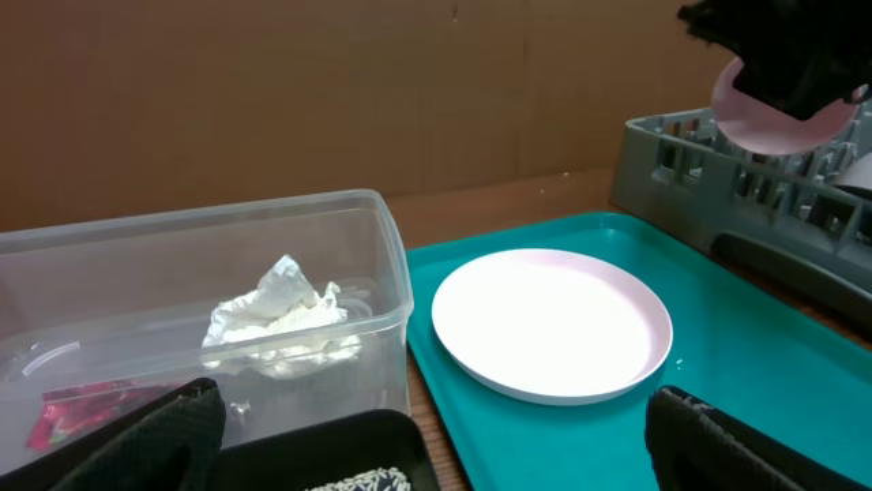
What side-to-side motion aligns the claw with the teal tray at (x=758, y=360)?
right: 238 mm
How far ahead of the fingertips is the teal tray, measured along the gripper's pointing direction?
185 mm
